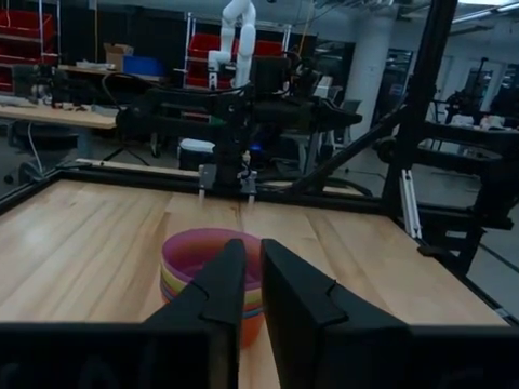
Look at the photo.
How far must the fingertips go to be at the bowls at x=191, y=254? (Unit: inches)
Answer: About 11.4 inches.
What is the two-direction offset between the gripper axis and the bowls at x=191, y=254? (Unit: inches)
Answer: 1.9 inches left, 5.4 inches down.
